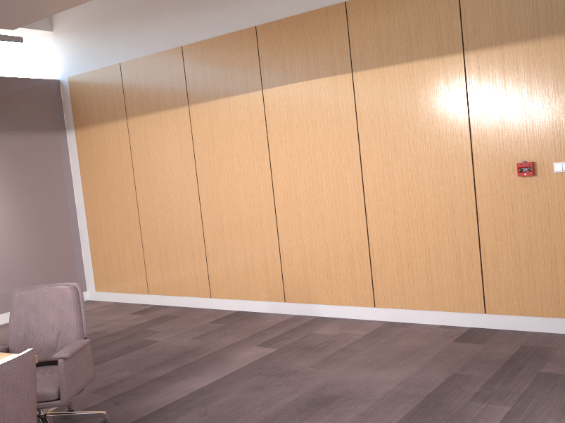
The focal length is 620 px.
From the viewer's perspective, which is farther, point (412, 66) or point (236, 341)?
point (236, 341)

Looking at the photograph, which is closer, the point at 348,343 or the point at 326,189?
the point at 348,343

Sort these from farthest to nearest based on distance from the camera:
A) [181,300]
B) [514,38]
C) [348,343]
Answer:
[181,300] → [348,343] → [514,38]

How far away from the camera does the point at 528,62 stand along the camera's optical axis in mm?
4868

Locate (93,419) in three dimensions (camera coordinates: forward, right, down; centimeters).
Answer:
(432, -129, 142)

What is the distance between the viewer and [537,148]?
16.1ft

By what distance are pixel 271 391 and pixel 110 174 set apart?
461cm

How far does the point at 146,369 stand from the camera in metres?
5.30

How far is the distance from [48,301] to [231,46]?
3.56 meters

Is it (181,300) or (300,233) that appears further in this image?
(181,300)

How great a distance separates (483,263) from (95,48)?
218 inches

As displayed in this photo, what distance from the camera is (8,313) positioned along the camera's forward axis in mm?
7865

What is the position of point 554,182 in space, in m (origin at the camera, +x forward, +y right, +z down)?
(4.86, 2.15, -0.23)

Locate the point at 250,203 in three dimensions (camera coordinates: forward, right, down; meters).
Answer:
(6.78, -0.35, -0.09)

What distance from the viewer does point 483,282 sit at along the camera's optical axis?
5326 millimetres

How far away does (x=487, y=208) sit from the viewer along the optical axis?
17.1 ft

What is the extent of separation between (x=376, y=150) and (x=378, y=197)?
448 millimetres

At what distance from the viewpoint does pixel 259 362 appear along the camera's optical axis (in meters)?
5.14

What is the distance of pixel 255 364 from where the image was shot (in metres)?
5.10

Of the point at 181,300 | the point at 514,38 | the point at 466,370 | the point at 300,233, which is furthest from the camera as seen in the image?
the point at 181,300

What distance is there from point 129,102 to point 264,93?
2115mm

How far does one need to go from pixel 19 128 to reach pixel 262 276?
12.5ft

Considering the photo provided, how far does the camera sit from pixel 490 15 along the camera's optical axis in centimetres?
500
